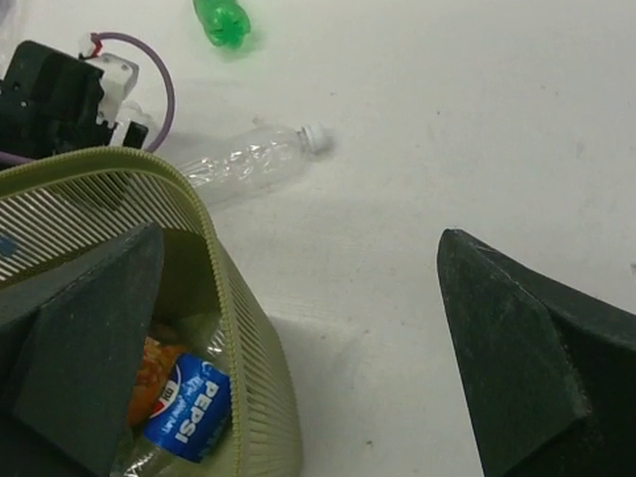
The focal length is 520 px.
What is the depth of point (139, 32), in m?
0.77
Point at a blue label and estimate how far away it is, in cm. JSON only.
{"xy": [188, 419], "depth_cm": 45.0}
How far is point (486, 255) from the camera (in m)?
0.12
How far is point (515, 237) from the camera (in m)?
0.55
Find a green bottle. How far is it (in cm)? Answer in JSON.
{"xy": [223, 19], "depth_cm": 67.0}
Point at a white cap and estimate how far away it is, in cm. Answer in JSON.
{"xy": [317, 138], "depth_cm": 59.8}
